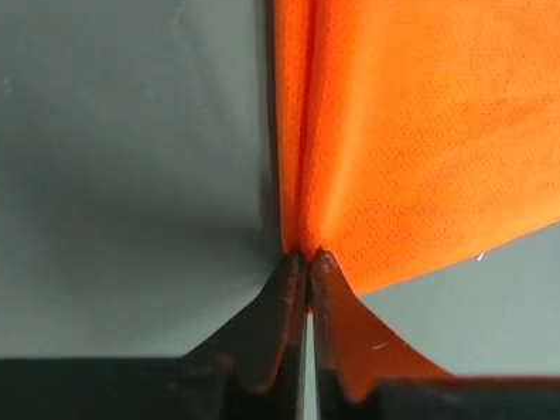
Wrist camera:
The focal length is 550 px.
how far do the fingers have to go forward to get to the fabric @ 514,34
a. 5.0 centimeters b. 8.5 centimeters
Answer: a. 5.0 centimeters
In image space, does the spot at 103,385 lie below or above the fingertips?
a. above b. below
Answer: b. below
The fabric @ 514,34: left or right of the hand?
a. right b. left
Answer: a. right
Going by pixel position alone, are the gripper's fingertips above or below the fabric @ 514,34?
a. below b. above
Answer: a. below
